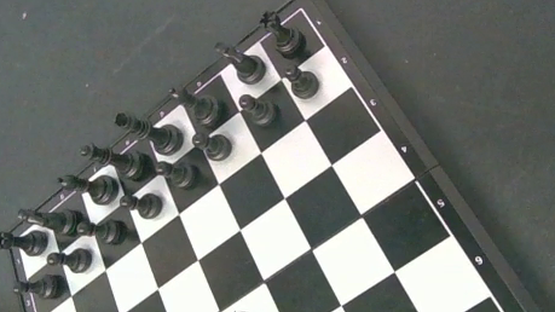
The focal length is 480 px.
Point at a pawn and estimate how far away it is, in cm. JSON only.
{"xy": [146, 206], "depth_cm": 28.0}
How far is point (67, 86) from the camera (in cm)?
37.0
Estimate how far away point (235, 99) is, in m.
0.283
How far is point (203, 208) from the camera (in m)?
0.274
